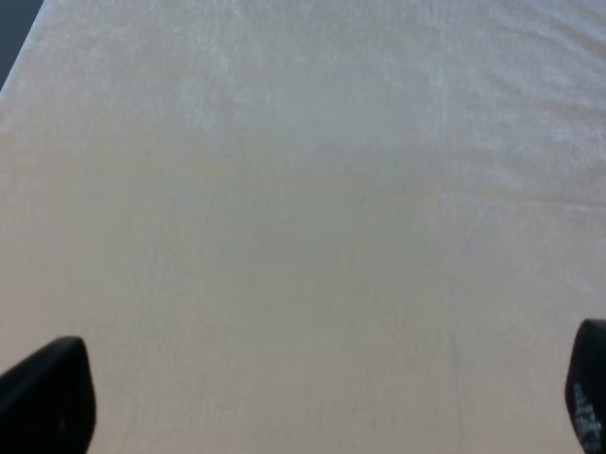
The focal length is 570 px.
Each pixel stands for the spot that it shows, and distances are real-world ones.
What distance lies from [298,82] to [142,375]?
0.912ft

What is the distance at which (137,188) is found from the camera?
0.436m

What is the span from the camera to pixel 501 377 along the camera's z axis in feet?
1.154

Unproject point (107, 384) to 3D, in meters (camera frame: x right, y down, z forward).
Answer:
(-0.116, 0.097, 0.346)

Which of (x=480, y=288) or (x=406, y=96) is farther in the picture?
(x=406, y=96)

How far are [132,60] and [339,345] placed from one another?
315 millimetres

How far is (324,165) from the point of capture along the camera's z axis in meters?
0.454

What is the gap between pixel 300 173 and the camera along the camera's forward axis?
0.450 meters

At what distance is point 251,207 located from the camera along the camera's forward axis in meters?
0.431

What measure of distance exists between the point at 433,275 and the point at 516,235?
7.4 cm

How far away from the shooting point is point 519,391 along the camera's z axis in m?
0.347

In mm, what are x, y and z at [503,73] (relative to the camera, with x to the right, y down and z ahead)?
(180, -133, 518)

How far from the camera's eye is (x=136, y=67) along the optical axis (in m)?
0.504

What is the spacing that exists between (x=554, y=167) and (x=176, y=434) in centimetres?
34.3

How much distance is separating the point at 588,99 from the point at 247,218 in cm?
31.8

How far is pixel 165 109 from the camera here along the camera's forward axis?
47.9cm

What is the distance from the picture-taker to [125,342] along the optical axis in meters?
0.364

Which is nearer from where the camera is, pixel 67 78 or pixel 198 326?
pixel 198 326

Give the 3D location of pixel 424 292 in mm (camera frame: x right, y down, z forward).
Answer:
(83, 48, 390)

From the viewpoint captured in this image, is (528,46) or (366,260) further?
(528,46)

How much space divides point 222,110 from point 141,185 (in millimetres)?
97
